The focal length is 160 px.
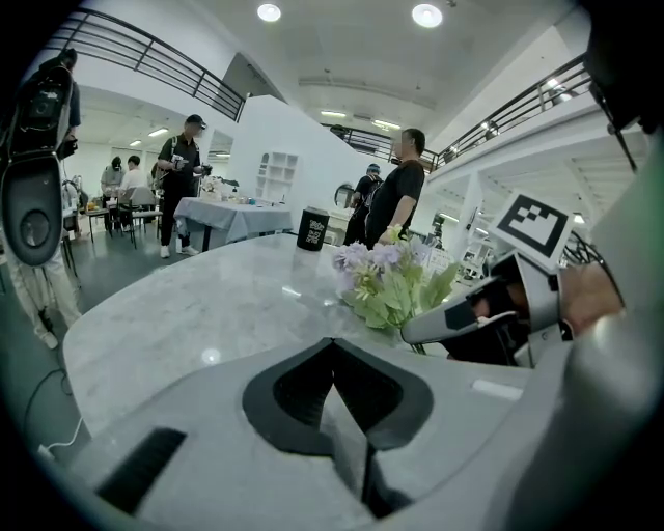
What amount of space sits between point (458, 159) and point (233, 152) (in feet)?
17.530

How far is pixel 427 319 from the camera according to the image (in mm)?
130

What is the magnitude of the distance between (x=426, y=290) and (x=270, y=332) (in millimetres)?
182

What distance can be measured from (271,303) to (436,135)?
754.3cm

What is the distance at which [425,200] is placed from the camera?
17.018 feet

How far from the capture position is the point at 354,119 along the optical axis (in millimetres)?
5825

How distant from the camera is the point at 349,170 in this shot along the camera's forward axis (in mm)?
3266

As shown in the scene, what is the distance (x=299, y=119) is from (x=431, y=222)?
18.071 feet

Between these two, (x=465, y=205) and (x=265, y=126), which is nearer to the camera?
(x=465, y=205)

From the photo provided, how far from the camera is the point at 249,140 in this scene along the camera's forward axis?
3096 millimetres

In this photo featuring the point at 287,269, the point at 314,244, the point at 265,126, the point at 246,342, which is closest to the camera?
the point at 246,342

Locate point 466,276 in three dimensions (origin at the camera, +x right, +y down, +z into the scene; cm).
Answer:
(236.9, 28.1, 226.8)

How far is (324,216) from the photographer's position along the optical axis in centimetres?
44.0

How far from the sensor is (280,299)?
0.212 metres

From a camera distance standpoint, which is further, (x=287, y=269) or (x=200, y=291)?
(x=287, y=269)

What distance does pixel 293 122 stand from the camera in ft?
9.656

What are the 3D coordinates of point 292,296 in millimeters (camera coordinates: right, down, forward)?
(-59, 53, 226)
